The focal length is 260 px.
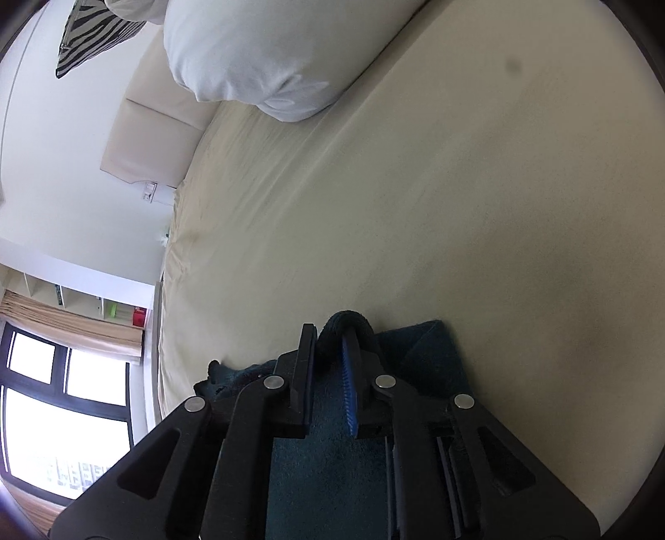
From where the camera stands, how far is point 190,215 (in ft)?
2.13

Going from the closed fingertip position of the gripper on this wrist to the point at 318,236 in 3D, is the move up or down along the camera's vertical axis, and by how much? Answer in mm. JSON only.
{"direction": "up", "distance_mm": 57}

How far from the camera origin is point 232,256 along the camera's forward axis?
0.973 ft

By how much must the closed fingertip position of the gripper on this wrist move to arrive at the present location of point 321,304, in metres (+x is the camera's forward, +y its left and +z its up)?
(0.027, 0.003, 0.014)

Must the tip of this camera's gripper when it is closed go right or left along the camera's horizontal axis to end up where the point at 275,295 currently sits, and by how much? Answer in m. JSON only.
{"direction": "left", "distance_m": 0.039}

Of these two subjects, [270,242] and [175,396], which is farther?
[175,396]

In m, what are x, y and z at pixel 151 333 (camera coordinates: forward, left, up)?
(1.341, 1.106, -0.426)

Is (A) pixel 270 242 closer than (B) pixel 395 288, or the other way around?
(B) pixel 395 288

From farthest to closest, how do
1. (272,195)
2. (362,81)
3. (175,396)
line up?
1. (175,396)
2. (272,195)
3. (362,81)

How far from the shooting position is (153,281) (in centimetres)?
155.4

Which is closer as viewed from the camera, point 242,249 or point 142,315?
point 242,249

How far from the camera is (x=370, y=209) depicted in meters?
0.14

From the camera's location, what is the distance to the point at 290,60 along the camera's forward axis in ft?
0.41

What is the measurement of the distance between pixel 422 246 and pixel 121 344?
2.37m

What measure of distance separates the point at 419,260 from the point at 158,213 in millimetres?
1905

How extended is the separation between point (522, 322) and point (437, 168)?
0.272ft

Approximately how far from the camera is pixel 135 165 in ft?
3.70

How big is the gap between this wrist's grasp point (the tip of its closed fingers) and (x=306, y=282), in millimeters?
52

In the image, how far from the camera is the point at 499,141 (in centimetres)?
8.9

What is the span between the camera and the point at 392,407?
6.5 centimetres

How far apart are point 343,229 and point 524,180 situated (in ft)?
0.35

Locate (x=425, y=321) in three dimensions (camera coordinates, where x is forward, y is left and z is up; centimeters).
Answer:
(10.5, -4.4, -2.4)

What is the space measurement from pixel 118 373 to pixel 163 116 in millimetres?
2053

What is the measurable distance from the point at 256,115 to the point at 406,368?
505 millimetres

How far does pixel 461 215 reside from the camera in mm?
102

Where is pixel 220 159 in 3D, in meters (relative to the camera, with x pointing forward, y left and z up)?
(0.547, 0.248, 0.258)

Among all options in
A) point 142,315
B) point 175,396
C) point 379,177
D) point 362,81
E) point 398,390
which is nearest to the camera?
point 398,390
